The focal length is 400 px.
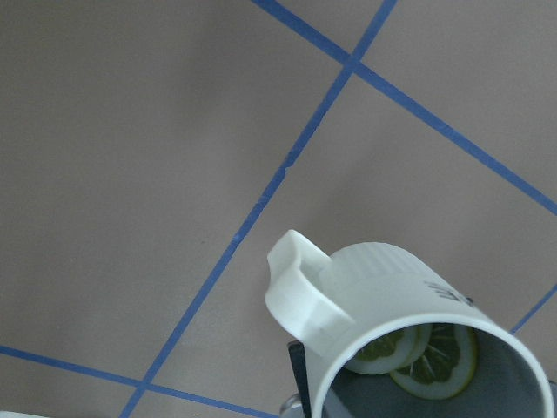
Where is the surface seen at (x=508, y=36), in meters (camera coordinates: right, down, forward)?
(0.198, -0.151, 0.348)

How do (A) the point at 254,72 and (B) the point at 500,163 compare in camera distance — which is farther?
(B) the point at 500,163

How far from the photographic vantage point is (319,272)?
18.4cm

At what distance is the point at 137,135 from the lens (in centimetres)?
32.9

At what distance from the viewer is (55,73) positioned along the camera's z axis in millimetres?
299

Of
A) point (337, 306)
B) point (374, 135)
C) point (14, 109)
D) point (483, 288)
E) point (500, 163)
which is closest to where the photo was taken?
point (337, 306)

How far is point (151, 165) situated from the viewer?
342mm

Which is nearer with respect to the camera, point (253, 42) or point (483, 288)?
point (253, 42)

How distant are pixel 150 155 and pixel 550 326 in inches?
21.67

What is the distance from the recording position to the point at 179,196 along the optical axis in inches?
14.11

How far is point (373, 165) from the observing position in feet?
1.249

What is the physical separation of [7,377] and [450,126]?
50.5 centimetres

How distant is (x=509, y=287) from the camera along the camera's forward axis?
49.0 centimetres

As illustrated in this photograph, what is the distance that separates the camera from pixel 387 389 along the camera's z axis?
0.642 ft

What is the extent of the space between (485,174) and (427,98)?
0.110 metres

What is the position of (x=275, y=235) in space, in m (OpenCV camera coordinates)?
(-0.003, 0.024, 0.396)

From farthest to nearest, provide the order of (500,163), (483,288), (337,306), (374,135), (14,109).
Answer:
(483,288) → (500,163) → (374,135) → (14,109) → (337,306)

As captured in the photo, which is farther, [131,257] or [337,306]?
[131,257]

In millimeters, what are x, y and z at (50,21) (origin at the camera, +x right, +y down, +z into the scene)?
(-161, -134, 283)

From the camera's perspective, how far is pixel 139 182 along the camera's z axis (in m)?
0.347

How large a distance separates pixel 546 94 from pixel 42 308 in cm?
51.8

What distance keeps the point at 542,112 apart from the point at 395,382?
12.85 inches

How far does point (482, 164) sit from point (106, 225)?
14.28 inches
